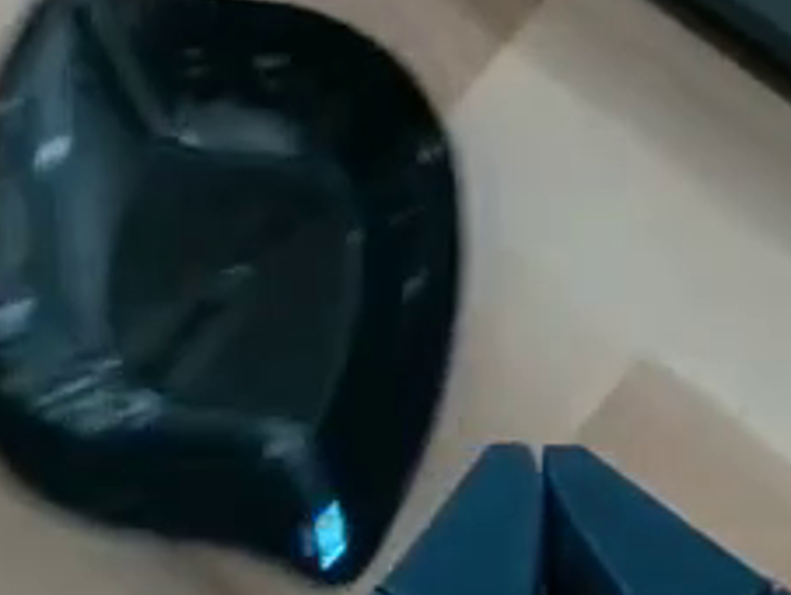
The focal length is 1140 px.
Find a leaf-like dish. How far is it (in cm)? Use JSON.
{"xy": [372, 512], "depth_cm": 17.3}
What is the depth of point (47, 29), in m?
0.19
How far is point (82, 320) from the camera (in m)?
0.19
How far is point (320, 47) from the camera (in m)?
0.19
